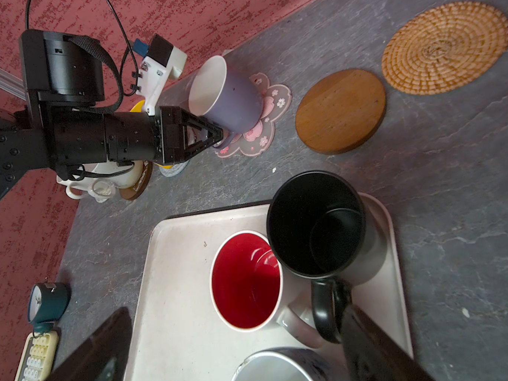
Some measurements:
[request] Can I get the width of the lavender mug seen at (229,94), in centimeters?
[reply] 7.7 cm
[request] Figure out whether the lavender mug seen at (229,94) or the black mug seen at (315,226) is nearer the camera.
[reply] The black mug
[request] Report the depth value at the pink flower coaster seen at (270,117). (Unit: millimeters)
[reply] 397 mm
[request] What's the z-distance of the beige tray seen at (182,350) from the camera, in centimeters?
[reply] 35.1 cm
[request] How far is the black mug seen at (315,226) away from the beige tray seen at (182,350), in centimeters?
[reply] 24.7 cm
